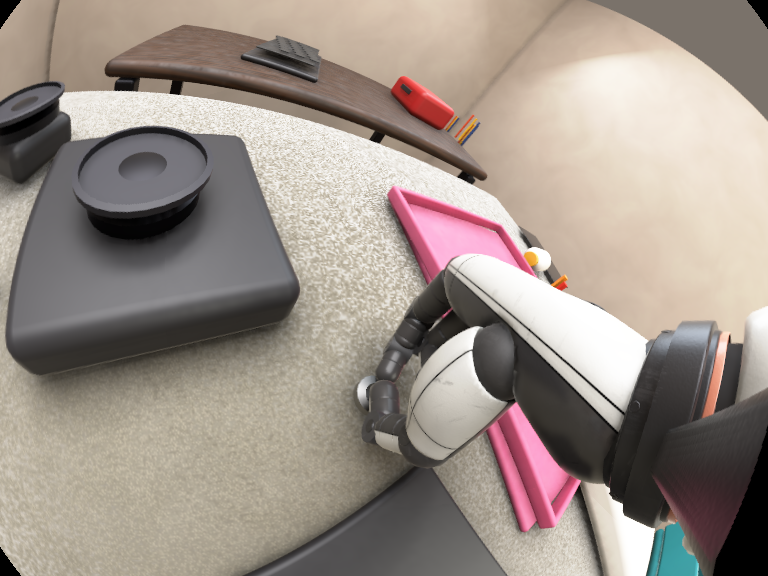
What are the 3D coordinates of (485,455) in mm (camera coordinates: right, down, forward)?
(105, 173, 239)

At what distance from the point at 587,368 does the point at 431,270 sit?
0.282m

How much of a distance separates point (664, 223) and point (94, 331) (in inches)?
82.96

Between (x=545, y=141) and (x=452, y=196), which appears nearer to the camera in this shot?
(x=452, y=196)

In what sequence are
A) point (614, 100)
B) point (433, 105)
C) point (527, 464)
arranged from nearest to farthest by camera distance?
1. point (527, 464)
2. point (433, 105)
3. point (614, 100)

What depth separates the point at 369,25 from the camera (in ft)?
4.254

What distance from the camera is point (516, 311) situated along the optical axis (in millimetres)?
95

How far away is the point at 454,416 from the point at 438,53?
244.0 cm

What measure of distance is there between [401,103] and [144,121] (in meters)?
1.121

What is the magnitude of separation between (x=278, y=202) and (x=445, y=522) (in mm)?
355

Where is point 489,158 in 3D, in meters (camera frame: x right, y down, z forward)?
(0.885, -1.086, 2.056)

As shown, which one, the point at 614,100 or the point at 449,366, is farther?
the point at 614,100

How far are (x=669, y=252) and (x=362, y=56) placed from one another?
2.385 metres

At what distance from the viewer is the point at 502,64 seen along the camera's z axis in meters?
1.773

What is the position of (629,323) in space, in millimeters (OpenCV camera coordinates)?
(1511, 219, 1241)

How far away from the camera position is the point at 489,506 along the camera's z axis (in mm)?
202

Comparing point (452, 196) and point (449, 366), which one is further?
point (452, 196)

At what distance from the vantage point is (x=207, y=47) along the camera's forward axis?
0.515 meters

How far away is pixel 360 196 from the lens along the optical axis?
1.292 ft

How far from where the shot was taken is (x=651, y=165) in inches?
41.33

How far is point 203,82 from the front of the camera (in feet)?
1.469

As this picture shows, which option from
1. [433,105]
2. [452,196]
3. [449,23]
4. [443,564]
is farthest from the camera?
[449,23]

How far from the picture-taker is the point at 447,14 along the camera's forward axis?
1.306m
